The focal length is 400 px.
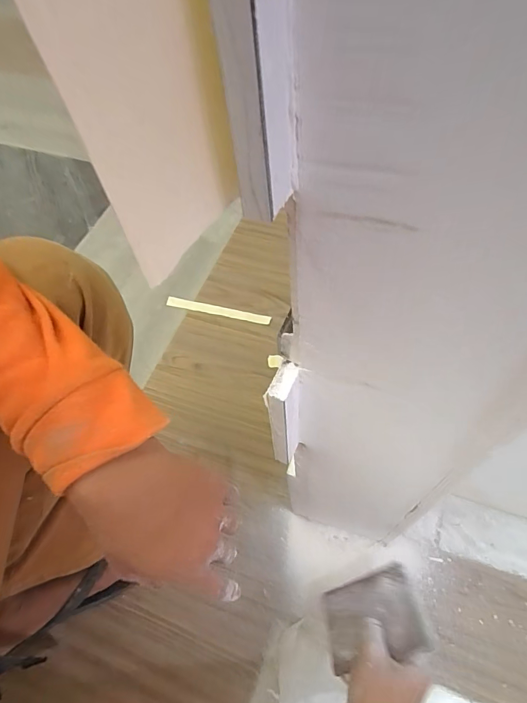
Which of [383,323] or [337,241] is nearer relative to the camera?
[337,241]

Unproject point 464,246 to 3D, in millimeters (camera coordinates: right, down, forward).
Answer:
(60, -30, 121)

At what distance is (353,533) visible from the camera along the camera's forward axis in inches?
20.24

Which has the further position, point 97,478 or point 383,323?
point 97,478

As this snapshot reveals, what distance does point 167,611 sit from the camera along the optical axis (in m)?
0.491

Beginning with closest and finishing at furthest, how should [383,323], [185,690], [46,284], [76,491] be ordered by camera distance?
1. [383,323]
2. [76,491]
3. [46,284]
4. [185,690]

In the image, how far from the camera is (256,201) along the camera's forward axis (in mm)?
114

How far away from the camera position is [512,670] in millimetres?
410

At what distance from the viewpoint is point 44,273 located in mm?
309

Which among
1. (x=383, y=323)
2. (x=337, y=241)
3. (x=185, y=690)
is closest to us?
(x=337, y=241)

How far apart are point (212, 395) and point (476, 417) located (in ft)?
1.697

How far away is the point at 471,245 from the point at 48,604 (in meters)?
0.566

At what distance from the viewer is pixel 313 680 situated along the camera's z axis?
432mm

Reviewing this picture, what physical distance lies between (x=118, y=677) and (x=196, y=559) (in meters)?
0.357

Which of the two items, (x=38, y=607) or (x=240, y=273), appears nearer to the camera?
(x=38, y=607)

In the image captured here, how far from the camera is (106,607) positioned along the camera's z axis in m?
0.502

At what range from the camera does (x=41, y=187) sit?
42.49 inches

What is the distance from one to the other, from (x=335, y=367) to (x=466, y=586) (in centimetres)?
46.6

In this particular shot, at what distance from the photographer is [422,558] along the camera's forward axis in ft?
1.607

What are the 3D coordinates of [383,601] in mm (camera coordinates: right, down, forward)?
(132, 275, 395)

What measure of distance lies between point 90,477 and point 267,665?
0.405 m

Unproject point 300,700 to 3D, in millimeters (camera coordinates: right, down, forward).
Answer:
(45, 423, 422)

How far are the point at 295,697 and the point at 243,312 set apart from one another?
597 millimetres
